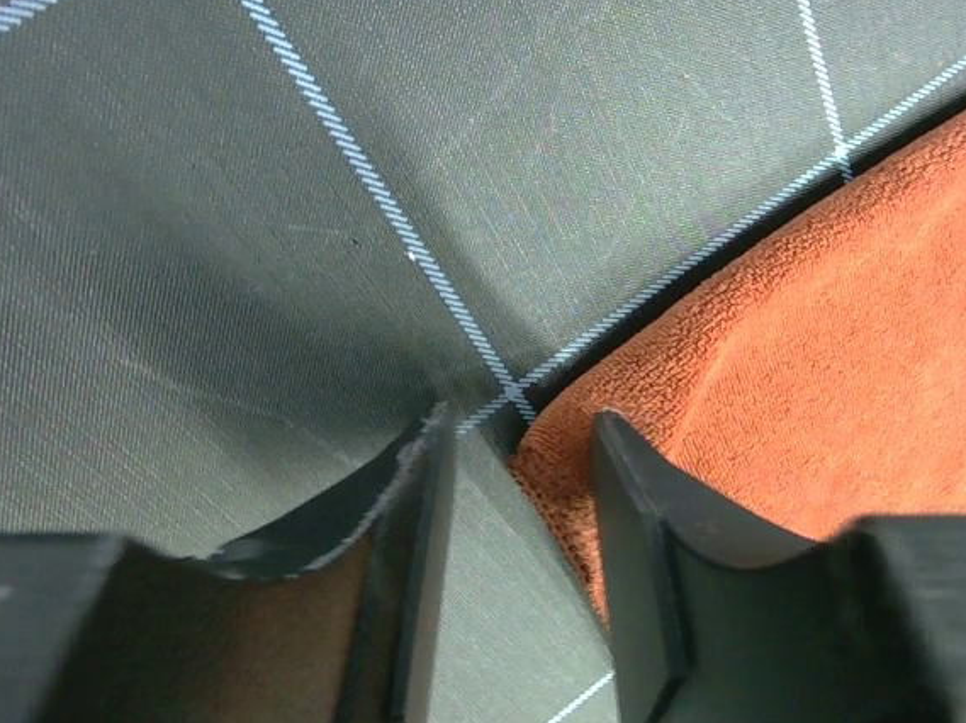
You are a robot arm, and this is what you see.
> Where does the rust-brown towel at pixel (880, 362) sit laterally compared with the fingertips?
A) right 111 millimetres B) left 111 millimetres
A) right 111 millimetres
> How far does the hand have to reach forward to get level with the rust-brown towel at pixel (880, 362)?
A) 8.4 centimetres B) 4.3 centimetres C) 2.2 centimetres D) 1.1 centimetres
B) 4.3 centimetres
